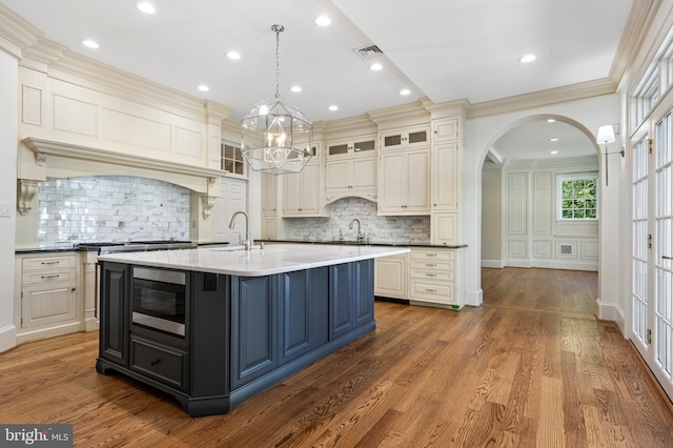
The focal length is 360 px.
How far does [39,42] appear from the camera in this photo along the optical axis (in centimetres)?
335

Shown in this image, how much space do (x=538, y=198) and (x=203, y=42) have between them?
8923mm

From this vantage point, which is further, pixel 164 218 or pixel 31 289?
pixel 164 218

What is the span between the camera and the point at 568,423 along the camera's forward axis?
2012mm

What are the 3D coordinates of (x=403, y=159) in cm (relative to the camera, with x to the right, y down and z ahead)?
(100, -96, 534)

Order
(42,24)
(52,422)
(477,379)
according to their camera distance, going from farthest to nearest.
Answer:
(42,24) → (477,379) → (52,422)

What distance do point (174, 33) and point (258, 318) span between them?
2.71 meters

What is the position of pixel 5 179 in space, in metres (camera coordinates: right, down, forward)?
(-2.92, -0.39, 3.16)

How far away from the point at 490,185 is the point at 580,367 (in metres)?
7.43

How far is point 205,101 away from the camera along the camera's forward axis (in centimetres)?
501

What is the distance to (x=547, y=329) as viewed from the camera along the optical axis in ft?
12.6

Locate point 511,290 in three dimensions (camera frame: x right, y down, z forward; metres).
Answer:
(2.98, 1.14, 6.09)

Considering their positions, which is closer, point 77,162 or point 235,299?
point 235,299

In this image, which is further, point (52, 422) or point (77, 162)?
point (77, 162)

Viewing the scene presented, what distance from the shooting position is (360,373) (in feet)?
8.82

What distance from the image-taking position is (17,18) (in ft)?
9.88

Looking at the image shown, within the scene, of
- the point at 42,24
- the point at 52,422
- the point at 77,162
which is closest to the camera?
the point at 52,422

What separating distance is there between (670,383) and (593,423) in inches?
27.3

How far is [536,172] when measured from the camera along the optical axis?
9.36 meters

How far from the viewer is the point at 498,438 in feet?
6.14

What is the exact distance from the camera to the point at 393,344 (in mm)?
3367

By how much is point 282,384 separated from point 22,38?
12.1ft

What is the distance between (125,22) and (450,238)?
428 centimetres
